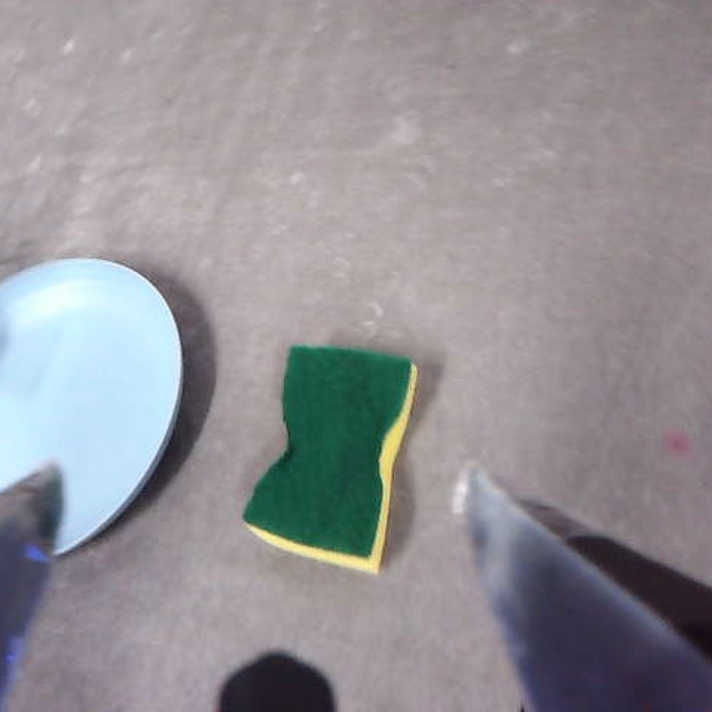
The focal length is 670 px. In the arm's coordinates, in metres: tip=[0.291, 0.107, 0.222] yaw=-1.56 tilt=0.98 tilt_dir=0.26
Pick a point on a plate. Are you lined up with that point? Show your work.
Plate: at (63, 391)
Spot straight below the gripper: (424, 648)
Error right in the picture ≈ -0.213 m
Error up in the picture ≈ 0.163 m
Picture right, in the arm's axes = (cos(yaw), sin(yaw)) = (cos(-1.56), sin(-1.56)) = (0.011, -1.000)
Picture up, in the arm's axes = (-sin(yaw), cos(yaw)) = (1.000, 0.011)
Move = error right * picture right + error up * picture up = -0.213 * (0.011, -1.000) + 0.163 * (1.000, 0.011) = (0.161, 0.215) m
Target = tip + move = (0.291, 0.107) + (0.161, 0.215) = (0.452, 0.322) m
Length of the move = sqrt(0.161^2 + 0.215^2) = 0.269 m
Lined up (within 0.02 m)? 0.269 >= 0.02, so no
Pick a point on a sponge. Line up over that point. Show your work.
Sponge: at (332, 452)
Spot straight below the gripper: (424, 648)
Error right in the picture ≈ -0.028 m
Error up in the picture ≈ 0.082 m
Picture right, in the arm's axes = (cos(yaw), sin(yaw)) = (cos(-1.56), sin(-1.56)) = (0.011, -1.000)
Picture up, in the arm's axes = (-sin(yaw), cos(yaw)) = (1.000, 0.011)
Move = error right * picture right + error up * picture up = -0.028 * (0.011, -1.000) + 0.082 * (1.000, 0.011) = (0.082, 0.029) m
Target = tip + move = (0.291, 0.107) + (0.082, 0.029) = (0.373, 0.136) m
Length of the move = sqrt(0.082^2 + 0.029^2) = 0.087 m
Lined up before the move (within 0.02 m)? 0.087 >= 0.02, so no
